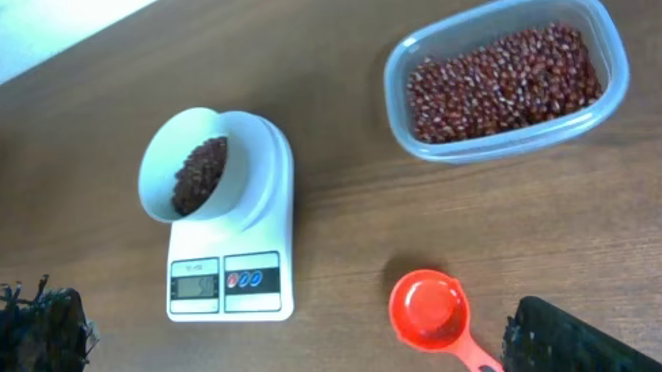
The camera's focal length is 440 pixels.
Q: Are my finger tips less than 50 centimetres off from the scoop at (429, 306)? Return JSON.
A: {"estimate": true}
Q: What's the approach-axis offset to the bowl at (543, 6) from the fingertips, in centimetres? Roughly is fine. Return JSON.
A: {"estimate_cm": 27}
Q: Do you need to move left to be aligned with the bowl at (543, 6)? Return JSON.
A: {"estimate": false}
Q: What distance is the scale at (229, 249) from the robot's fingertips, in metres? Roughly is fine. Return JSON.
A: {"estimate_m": 0.37}
